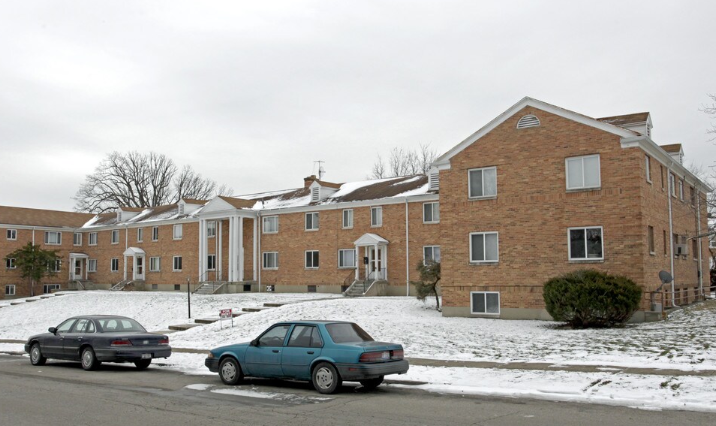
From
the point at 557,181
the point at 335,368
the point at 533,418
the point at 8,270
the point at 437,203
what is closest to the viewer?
the point at 533,418

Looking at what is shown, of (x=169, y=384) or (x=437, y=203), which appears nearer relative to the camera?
(x=169, y=384)

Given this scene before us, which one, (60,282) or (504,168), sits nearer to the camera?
(504,168)

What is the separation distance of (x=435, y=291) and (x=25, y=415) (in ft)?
69.1

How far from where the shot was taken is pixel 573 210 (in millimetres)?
25377

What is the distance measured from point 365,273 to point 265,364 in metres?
26.4

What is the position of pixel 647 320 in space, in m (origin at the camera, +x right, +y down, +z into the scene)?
(9.90, 3.68, 23.92)

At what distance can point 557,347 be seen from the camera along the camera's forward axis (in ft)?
60.1

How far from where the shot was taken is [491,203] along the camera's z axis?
27.1 metres

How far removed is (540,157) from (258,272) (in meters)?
24.3

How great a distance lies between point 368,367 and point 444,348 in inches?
274

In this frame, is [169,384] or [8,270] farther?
[8,270]

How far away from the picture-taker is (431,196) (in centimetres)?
3775

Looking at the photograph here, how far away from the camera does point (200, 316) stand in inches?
1285

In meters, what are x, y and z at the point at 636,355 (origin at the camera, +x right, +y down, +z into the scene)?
(6.49, 3.31, 16.26)

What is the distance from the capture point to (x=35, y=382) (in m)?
14.9

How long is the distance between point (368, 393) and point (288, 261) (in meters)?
31.6

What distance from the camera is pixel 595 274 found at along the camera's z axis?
865 inches

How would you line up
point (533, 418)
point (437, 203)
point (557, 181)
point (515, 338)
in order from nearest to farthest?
point (533, 418) < point (515, 338) < point (557, 181) < point (437, 203)

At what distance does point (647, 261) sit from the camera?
24.8 m

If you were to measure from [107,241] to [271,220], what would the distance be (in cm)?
2108

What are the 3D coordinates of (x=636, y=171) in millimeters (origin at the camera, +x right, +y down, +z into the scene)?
(9727, -1442, 24478)

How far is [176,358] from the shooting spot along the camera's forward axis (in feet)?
65.1
